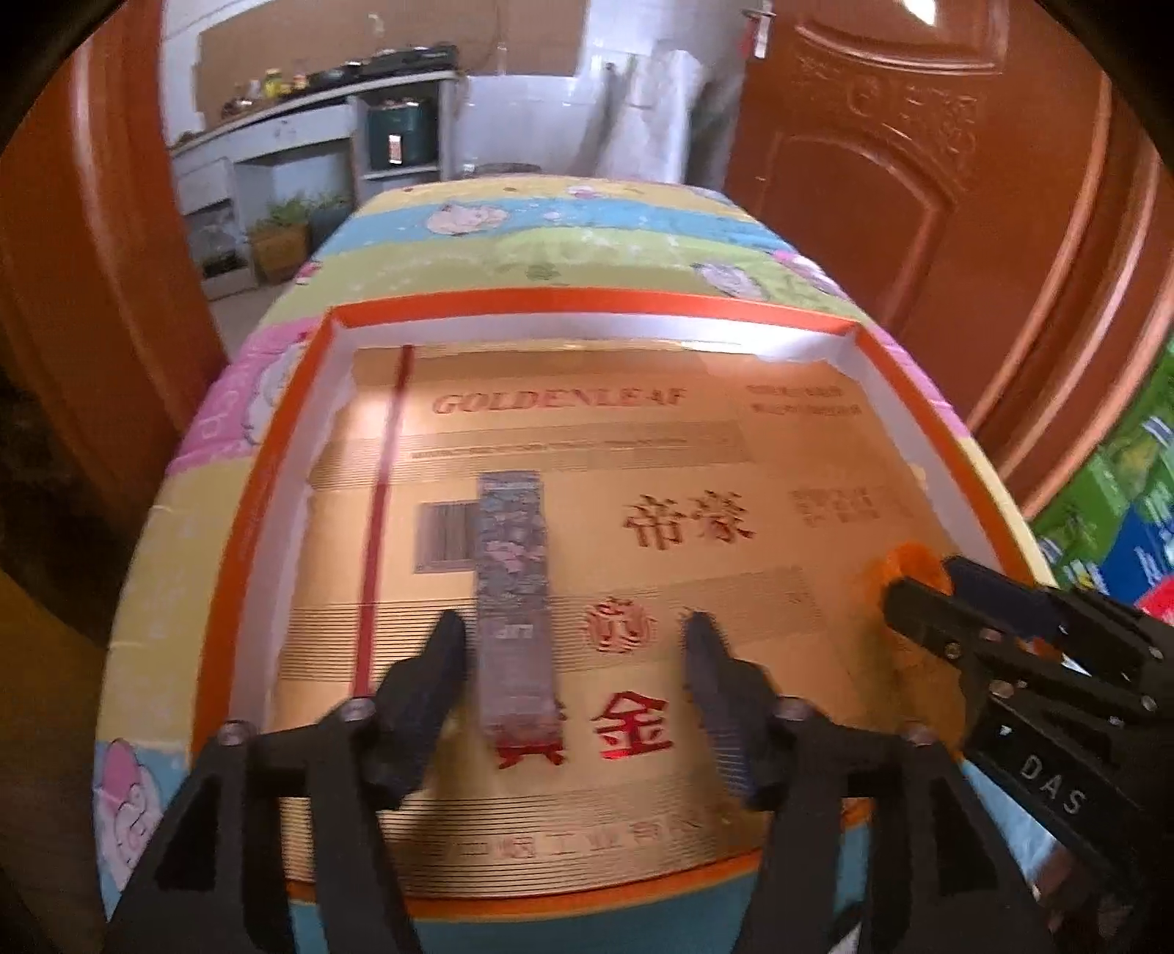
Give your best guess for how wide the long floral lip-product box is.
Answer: I'd put it at 0.7 in.
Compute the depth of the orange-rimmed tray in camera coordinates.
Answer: It's 4.4 in away.
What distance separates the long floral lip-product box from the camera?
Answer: The long floral lip-product box sits about 4.4 in away.
